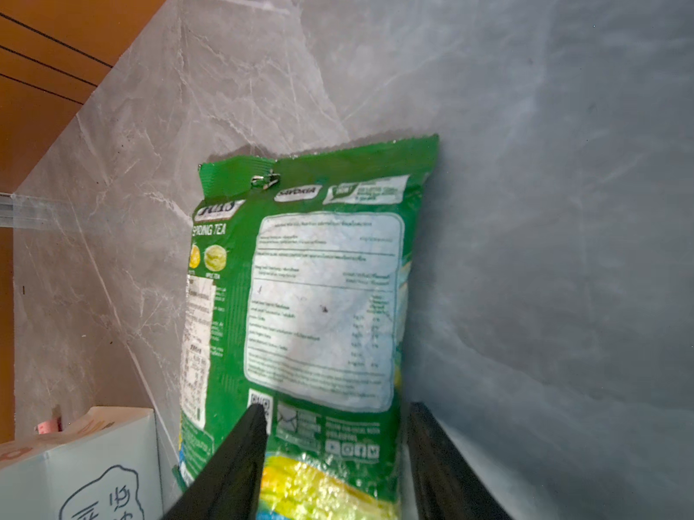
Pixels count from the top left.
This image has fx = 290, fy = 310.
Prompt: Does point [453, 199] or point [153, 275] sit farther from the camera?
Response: Point [153, 275]

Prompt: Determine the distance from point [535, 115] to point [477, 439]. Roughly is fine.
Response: 10 centimeters

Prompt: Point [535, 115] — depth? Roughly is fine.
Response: 9 centimeters

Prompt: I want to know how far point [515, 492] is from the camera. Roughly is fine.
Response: 9 centimeters

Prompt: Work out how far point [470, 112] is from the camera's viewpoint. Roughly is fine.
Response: 10 centimeters

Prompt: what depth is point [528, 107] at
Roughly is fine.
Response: 9 centimeters

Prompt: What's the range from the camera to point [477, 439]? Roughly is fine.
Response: 10 centimeters

